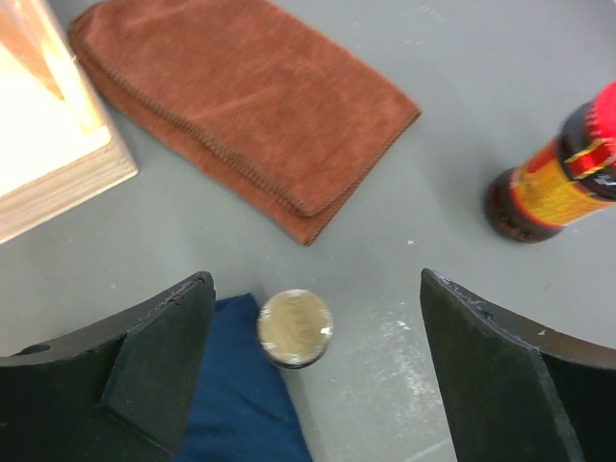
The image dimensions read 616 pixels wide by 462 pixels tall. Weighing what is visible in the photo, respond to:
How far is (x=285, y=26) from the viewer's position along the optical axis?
35.7 cm

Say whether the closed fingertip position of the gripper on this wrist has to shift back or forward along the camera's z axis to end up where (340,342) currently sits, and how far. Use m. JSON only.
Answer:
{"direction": "forward", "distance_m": 0.138}

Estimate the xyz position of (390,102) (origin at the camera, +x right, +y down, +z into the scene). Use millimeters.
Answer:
(70, -118, 341)

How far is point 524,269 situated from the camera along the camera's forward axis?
12.34 inches

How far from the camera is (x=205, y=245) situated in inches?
11.95

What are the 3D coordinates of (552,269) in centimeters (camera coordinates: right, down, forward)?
(20.3, 3.2, 31.5)

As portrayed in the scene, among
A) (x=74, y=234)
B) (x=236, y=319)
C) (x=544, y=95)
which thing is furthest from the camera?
(x=544, y=95)

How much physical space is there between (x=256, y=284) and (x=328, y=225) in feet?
0.251

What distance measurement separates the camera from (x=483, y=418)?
0.091 meters

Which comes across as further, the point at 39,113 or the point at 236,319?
the point at 39,113

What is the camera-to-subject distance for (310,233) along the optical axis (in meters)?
0.302

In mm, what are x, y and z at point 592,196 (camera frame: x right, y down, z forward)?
(171, -21, 227)

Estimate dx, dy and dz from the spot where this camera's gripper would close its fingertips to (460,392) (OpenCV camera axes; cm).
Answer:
(4.1, 2.6, -4.3)

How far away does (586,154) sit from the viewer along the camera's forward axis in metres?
0.212

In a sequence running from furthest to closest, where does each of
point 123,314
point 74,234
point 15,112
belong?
point 15,112 → point 74,234 → point 123,314

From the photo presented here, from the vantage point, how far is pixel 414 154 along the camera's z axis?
34.0 centimetres

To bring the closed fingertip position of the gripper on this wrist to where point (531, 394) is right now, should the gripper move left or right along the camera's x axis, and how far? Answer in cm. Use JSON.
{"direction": "right", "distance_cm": 4.0}

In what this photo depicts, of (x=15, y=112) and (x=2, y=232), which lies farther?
(x=15, y=112)

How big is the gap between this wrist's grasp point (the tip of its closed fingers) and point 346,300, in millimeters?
154

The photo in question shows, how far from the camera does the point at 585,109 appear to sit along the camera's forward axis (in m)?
0.217

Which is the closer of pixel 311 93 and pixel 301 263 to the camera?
pixel 301 263

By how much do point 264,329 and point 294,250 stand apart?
0.167 metres

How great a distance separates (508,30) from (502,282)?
0.895 feet

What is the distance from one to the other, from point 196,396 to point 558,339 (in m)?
0.227

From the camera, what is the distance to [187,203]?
31.3cm

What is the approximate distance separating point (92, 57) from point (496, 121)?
0.372m

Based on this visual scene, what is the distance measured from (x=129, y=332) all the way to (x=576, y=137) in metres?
0.249
